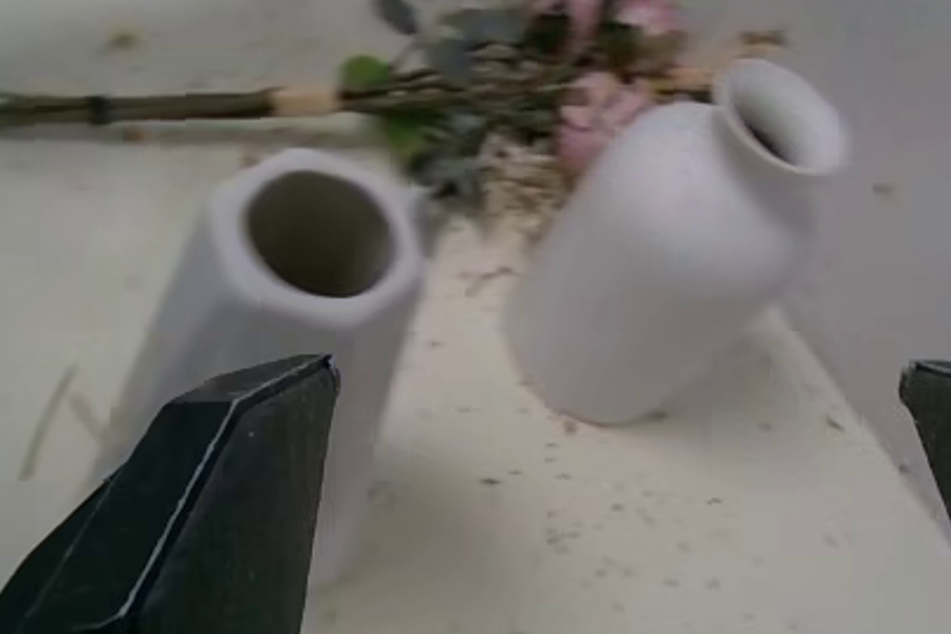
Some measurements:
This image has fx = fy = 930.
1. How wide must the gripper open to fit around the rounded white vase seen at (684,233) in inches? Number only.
2.8
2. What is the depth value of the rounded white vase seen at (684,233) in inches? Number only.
11.0
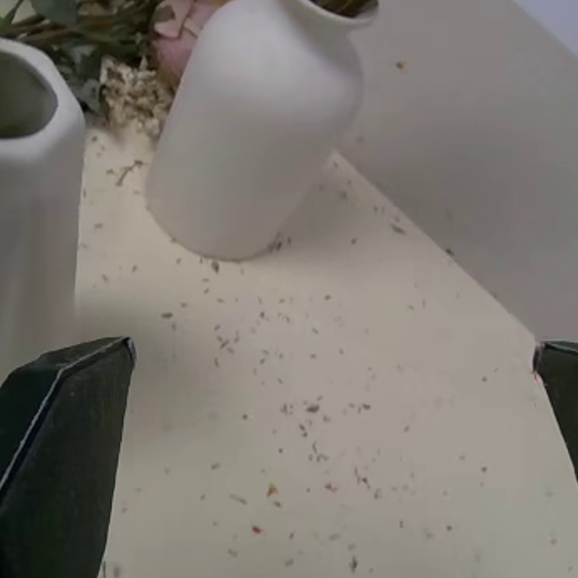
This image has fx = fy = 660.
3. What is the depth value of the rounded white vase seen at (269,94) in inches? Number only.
10.3
